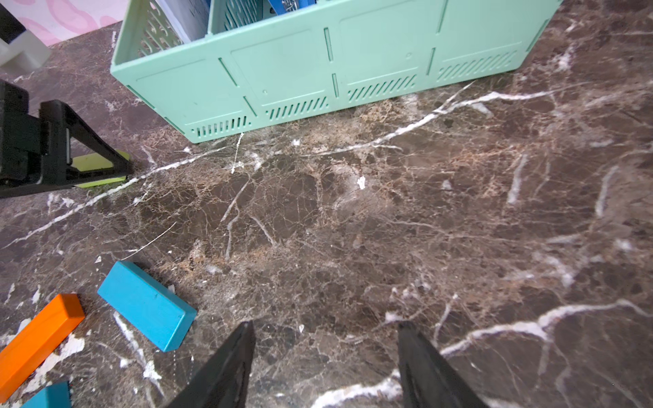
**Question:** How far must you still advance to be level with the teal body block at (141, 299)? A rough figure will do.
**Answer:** 7 centimeters

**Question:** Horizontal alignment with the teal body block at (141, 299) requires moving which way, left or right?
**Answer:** Left

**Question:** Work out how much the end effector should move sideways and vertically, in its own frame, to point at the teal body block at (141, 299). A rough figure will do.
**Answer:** Left: 15 centimeters, down: 6 centimeters

